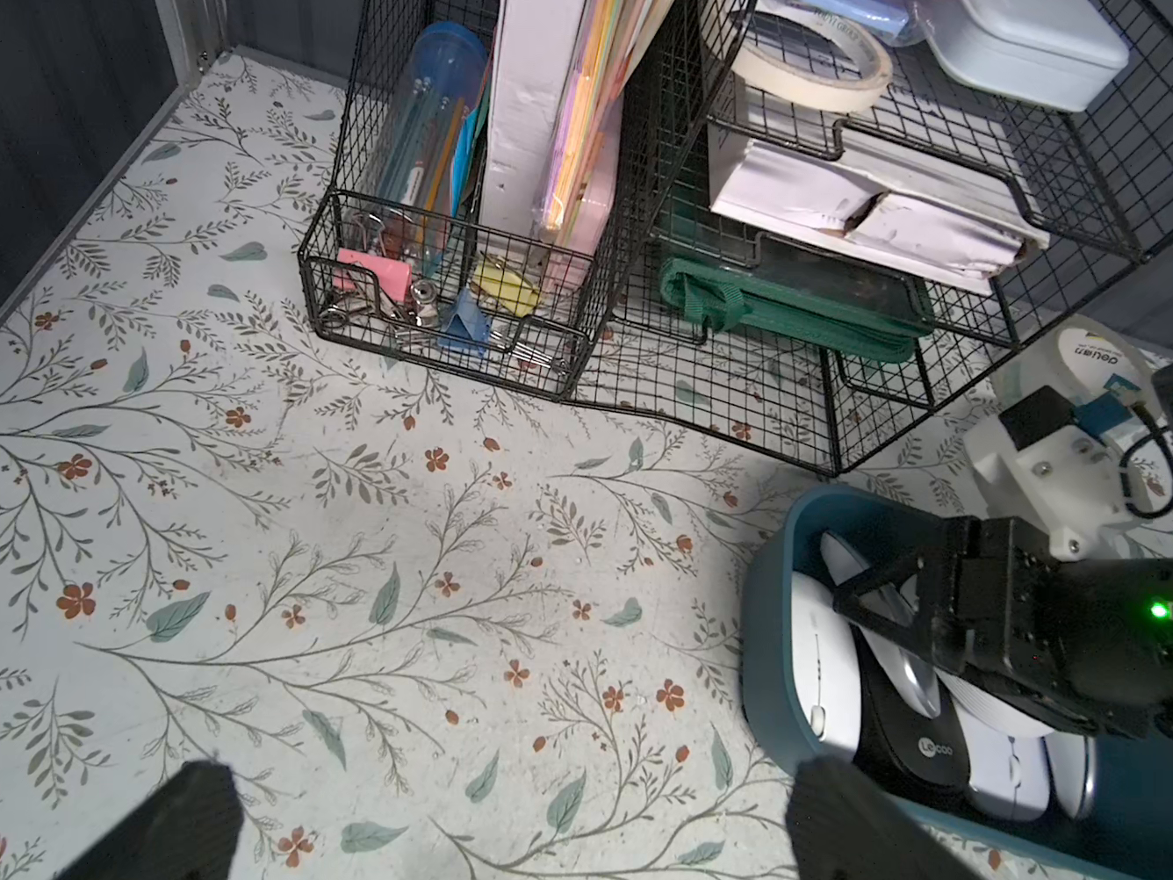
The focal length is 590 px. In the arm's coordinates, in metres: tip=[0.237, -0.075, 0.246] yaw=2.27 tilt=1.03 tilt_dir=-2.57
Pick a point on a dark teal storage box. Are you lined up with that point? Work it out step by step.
Dark teal storage box: pixel (1147, 839)
Spot straight below the gripper: (410, 819)
Gap right in the picture ≈ 0.399 m
Gap up in the picture ≈ -0.012 m
Picture right, in the arm's axes = (cos(yaw), sin(yaw)) = (cos(2.27), sin(2.27)) = (-0.644, 0.765)
Picture up, in the arm's axes = (-sin(yaw), cos(yaw)) = (-0.765, -0.644)
Move = gap right × picture right + gap up × picture up = 0.399 × (-0.644, 0.765) + (-0.012) × (-0.765, -0.644) = (-0.248, 0.313) m
New position = tip + move = (0.237, -0.075) + (-0.248, 0.313) = (-0.011, 0.238) m
Distance to move = √((-0.248)² + 0.313²) = 0.399 m
Lined up (within 0.02 m)? 0.399 ≥ 0.02, so no
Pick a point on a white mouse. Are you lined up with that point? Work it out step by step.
White mouse: pixel (1007, 762)
Spot straight below the gripper: (410, 819)
Gap right in the picture ≈ 0.339 m
Gap up in the picture ≈ 0.024 m
Picture right, in the arm's axes = (cos(yaw), sin(yaw)) = (cos(2.27), sin(2.27)) = (-0.644, 0.765)
Picture up, in the arm's axes = (-sin(yaw), cos(yaw)) = (-0.765, -0.644)
Move = gap right × picture right + gap up × picture up = 0.339 × (-0.644, 0.765) + 0.024 × (-0.765, -0.644) = (-0.237, 0.244) m
New position = tip + move = (0.237, -0.075) + (-0.237, 0.244) = (0.000, 0.169) m
Distance to move = √((-0.237)² + 0.244²) = 0.340 m
Lined up (within 0.02 m)? 0.340 ≥ 0.02, so no
